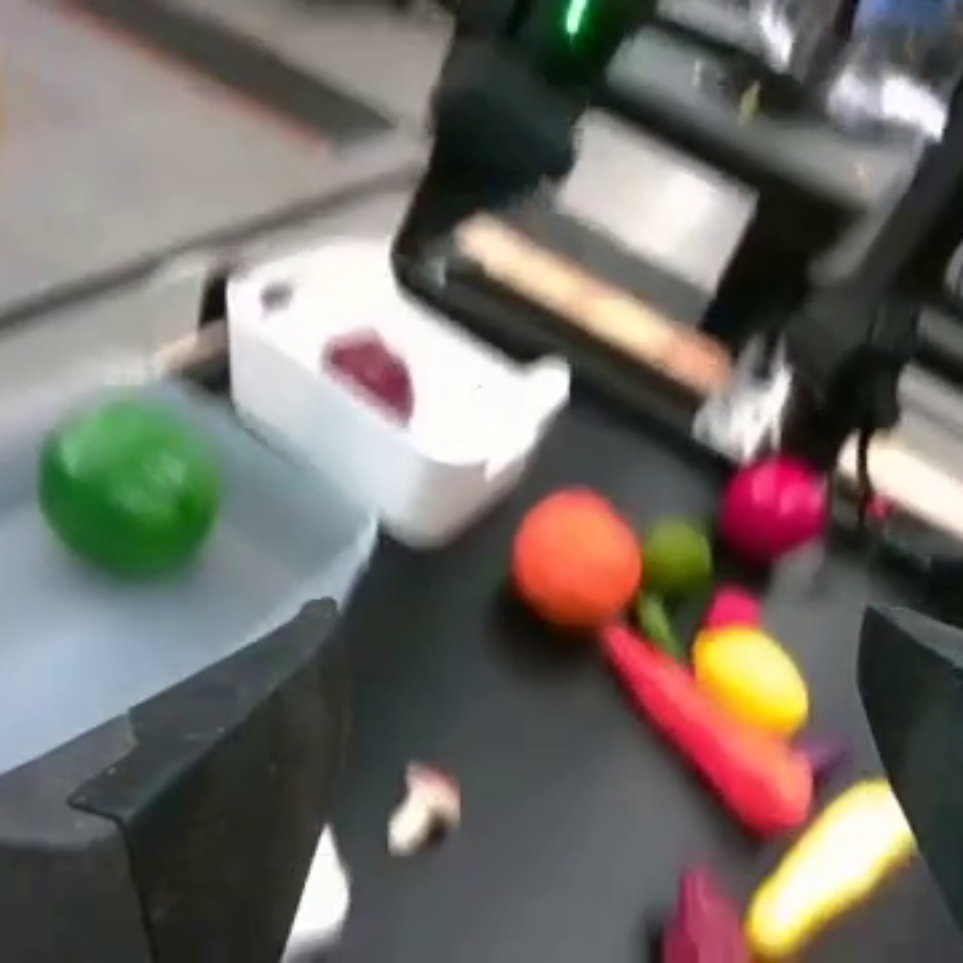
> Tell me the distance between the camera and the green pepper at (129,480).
Around 16.5 inches.
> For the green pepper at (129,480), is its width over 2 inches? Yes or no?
Yes.
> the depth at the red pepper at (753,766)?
Around 17.9 inches.
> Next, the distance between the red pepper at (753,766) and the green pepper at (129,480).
Around 13.7 inches.
